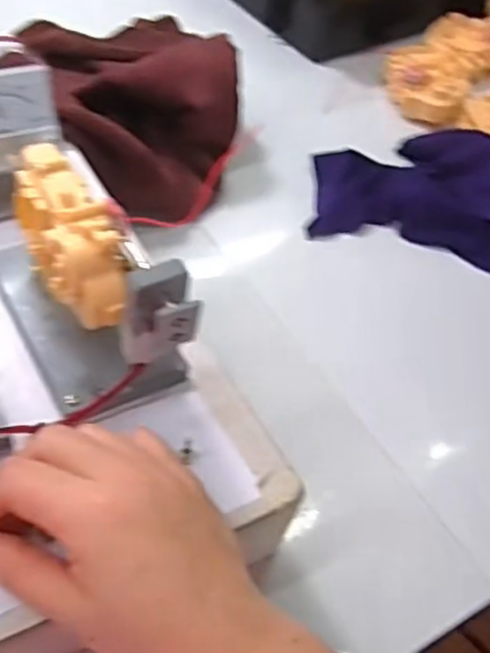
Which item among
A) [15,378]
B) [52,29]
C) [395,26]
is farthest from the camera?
[395,26]

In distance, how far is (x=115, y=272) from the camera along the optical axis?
1.027 feet

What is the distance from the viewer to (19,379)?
1.141ft

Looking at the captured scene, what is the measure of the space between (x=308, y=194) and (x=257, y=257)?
0.291ft

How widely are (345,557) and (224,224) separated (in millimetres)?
269

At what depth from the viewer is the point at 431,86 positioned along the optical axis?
2.214ft

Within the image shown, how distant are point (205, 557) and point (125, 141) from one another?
32.0cm

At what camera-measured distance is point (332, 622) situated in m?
0.371

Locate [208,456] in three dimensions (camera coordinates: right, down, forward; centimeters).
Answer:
(-1.8, 6.4, 33.8)

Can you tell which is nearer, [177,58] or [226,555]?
[226,555]

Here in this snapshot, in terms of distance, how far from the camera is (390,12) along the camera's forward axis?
29.59 inches

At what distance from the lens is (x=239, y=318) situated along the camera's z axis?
0.496 meters

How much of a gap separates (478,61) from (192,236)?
1.287 ft

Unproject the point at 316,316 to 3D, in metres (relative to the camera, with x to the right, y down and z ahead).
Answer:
(0.051, -0.007, 0.516)

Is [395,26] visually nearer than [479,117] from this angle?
No

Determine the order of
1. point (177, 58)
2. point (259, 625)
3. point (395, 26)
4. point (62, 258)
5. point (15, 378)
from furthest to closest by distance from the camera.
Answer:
point (395, 26) → point (177, 58) → point (15, 378) → point (62, 258) → point (259, 625)

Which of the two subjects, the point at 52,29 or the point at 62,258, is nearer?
the point at 62,258

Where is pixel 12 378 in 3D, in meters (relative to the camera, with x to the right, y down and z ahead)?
(-0.119, 0.027, 0.347)

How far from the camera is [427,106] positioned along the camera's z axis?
67.7 centimetres

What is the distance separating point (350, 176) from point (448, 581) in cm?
33.1

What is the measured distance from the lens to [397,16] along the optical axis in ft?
2.487

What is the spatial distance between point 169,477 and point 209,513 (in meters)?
0.022

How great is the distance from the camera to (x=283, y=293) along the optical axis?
1.708ft
